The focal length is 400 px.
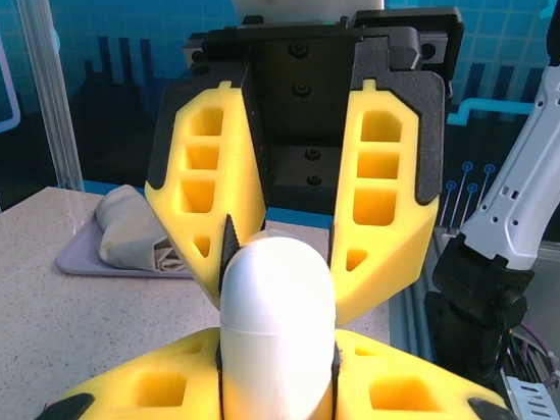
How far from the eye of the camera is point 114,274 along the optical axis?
57.4cm

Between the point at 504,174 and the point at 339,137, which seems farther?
the point at 504,174

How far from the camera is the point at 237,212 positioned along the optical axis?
113 mm

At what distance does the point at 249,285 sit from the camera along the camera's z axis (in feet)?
0.219

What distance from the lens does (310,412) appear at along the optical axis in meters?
0.066

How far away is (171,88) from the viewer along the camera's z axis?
123mm

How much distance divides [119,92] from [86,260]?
1.168 ft

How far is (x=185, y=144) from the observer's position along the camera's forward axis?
0.115 m

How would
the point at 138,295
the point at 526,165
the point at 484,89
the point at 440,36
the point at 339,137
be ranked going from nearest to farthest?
the point at 440,36 < the point at 339,137 < the point at 526,165 < the point at 138,295 < the point at 484,89

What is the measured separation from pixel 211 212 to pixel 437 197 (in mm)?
58

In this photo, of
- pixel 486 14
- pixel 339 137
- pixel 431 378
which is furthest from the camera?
pixel 486 14

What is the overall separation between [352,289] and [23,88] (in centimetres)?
86.2

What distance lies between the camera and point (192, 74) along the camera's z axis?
12.7cm

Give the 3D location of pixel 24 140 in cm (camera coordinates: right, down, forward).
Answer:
(-50.1, -13.7, 76.3)

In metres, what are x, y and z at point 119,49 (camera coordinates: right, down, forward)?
(-0.301, -0.302, 0.736)

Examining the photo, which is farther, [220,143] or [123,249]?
[123,249]

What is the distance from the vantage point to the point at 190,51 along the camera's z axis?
0.476 ft

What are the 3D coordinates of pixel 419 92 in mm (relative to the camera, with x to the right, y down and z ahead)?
(38, -32, 108)

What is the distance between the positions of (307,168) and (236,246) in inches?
2.69

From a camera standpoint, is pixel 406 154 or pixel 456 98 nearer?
pixel 406 154

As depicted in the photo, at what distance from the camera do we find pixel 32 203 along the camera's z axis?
2.506 feet

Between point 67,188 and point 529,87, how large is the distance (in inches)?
35.87

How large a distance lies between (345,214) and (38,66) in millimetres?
862
